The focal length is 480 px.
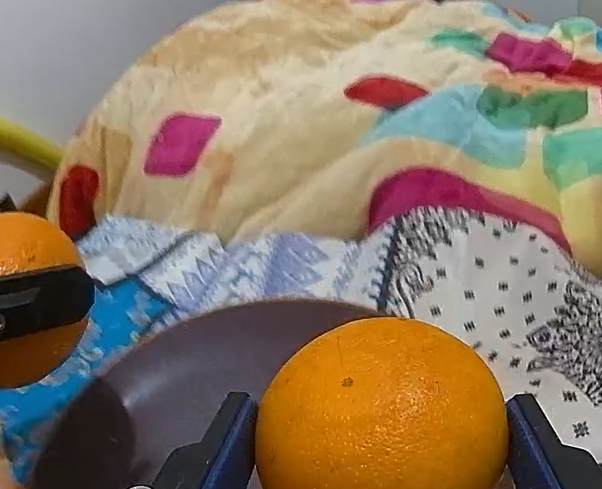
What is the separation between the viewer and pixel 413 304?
0.277 metres

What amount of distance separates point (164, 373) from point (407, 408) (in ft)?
0.518

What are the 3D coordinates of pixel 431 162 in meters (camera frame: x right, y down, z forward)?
(0.093, -0.060, 0.339)

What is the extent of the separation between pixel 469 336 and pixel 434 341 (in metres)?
0.165

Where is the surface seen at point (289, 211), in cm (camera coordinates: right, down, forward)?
(-1.0, -2.8, 40.4)

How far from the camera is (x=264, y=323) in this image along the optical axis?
0.229m

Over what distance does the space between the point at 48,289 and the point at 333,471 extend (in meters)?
0.099

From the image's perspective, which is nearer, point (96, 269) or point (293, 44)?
point (96, 269)

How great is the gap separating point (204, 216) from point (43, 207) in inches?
15.25

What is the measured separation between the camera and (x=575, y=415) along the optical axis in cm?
15.6

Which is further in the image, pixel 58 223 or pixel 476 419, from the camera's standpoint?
pixel 58 223

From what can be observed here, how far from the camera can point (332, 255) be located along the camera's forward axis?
36.1cm

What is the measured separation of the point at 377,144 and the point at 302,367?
0.954 ft

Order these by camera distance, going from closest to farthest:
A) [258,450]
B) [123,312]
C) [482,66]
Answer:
[258,450]
[123,312]
[482,66]

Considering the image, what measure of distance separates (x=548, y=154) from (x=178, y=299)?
0.341 m

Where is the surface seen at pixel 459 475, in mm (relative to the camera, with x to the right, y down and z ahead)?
(31, 46, 85)

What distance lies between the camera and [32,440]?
0.704 ft

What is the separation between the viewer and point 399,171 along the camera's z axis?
347mm

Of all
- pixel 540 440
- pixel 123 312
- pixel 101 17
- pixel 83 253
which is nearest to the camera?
pixel 540 440

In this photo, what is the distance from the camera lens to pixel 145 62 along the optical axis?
669 millimetres

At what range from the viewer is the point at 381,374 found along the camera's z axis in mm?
98

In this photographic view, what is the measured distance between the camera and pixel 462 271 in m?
0.286

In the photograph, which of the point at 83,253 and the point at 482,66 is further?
the point at 482,66
